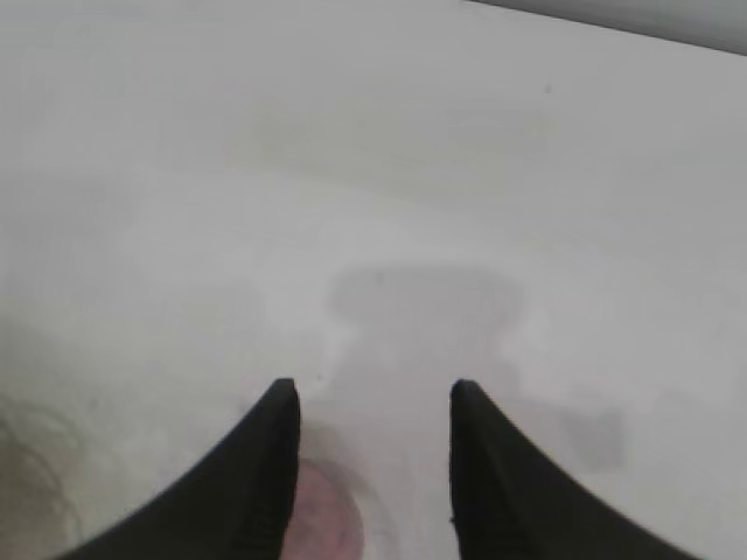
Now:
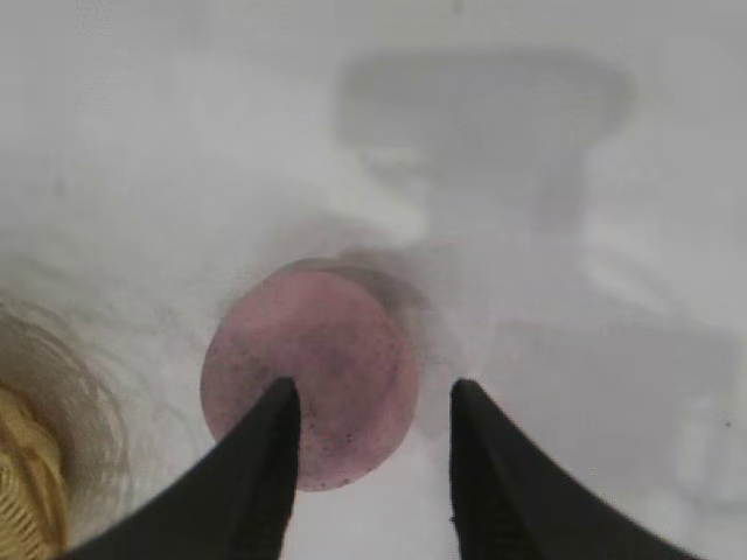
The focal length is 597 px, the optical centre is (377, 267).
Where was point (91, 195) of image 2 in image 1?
[116, 408]
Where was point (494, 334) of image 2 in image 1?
[416, 505]
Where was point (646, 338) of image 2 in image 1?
hidden
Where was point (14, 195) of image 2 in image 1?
[54, 410]
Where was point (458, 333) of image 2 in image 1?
[390, 505]
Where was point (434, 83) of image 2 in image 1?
[368, 327]
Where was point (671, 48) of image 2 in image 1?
[512, 307]
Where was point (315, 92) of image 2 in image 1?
[288, 333]
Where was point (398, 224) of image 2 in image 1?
[345, 423]
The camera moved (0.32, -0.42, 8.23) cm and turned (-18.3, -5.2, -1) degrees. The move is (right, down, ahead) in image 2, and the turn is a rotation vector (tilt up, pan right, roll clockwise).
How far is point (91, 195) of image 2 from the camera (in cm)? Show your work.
Same point in image 1: (116, 408)
Lens distortion: small
With the camera's turn undone = (116, 408) rotated by (18.3, 5.2, 1) degrees = (183, 209)
Parallax in x = 183 - 91 = 92 px
Pixels from centre = 183 - 377 = -194 px
Depth = (focal length * move right - pixels from centre * move ahead) / parallax = (597 * 0.32 - (-194) * 8.23) / 92 = (191.04 - (-1596.62)) / 92 = 1787.66 / 92 = 19.4 cm
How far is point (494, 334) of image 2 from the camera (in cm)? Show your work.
Same point in image 1: (416, 505)
Lens distortion: small
With the camera's turn undone = (416, 505) rotated by (18.3, 5.2, 1) degrees = (464, 305)
Parallax in x = 464 - 494 = -30 px
Pixels from centre = 464 - 377 = 87 px
Depth = (focal length * move right - pixels from centre * move ahead) / parallax = (597 * 0.32 - 87 * 8.23) / (-30) = (191.04 - 716.01) / (-30) = -524.97 / (-30) = 17.5 cm
